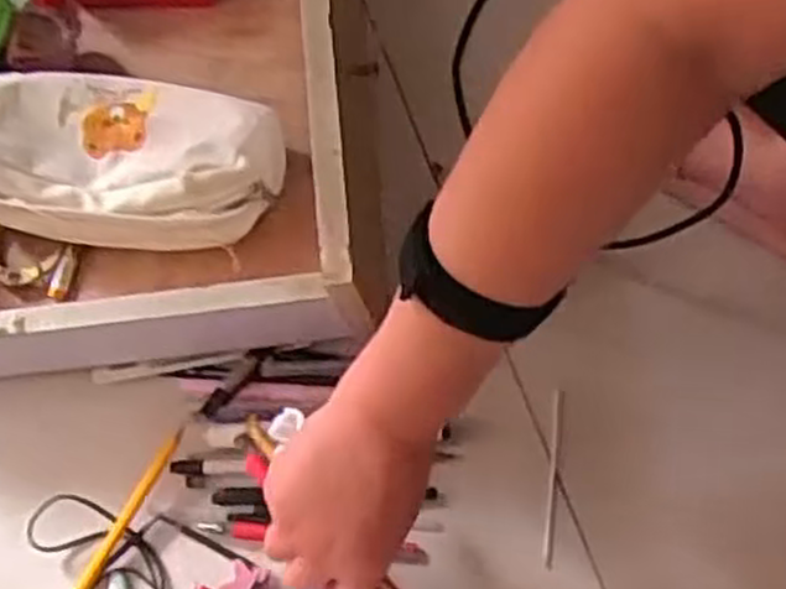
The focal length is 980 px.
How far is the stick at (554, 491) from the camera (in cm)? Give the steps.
Edges: (557, 390), (548, 569)
Physical size ≈ 11.4 cm
Size in the image = √((557 − 548)² + (569 − 390)²) = 179 px
Depth = focal length × physical size ÷ size in the image = 980 × 11.4 ÷ 179 = 62.4 cm
